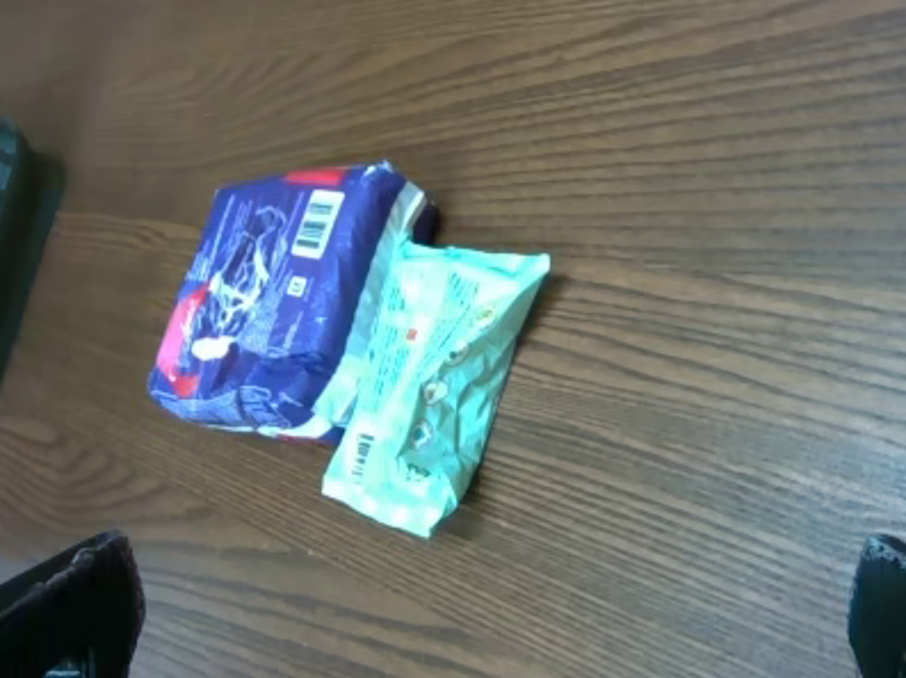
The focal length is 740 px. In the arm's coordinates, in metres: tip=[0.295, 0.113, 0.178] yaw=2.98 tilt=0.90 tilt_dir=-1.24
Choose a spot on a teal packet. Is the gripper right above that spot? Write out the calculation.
Teal packet: at (459, 293)
Going straight down, the gripper lands at: (781, 569)
Offset right in the picture ≈ -0.112 m
Offset up in the picture ≈ 0.110 m
Picture right, in the arm's axes = (cos(yaw), sin(yaw)) = (cos(2.98), sin(2.98)) = (-0.987, 0.161)
Picture up, in the arm's axes = (-sin(yaw), cos(yaw)) = (-0.161, -0.987)
Move = offset right × picture right + offset up × picture up = -0.112 × (-0.987, 0.161) + 0.110 × (-0.161, -0.987) = (0.093, -0.127) m
Goal = tip + move = (0.295, 0.113) + (0.093, -0.127) = (0.388, -0.014) m
Distance to move = √(0.093² + (-0.127)²) = 0.157 m
Lined up (within 0.02 m)? 0.157 ≥ 0.02, so no
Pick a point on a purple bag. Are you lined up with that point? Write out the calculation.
Purple bag: at (265, 339)
Going straight down, the gripper lands at: (781, 569)
Offset right in the picture ≈ -0.200 m
Offset up in the picture ≈ 0.096 m
Picture right, in the arm's axes = (cos(yaw), sin(yaw)) = (cos(2.98), sin(2.98)) = (-0.987, 0.161)
Picture up, in the arm's axes = (-sin(yaw), cos(yaw)) = (-0.161, -0.987)
Move = offset right × picture right + offset up × picture up = -0.200 × (-0.987, 0.161) + 0.096 × (-0.161, -0.987) = (0.182, -0.127) m
Goal = tip + move = (0.295, 0.113) + (0.182, -0.127) = (0.477, -0.014) m
Distance to move = √(0.182² + (-0.127)²) = 0.222 m
Lined up (within 0.02 m)? 0.222 ≥ 0.02, so no
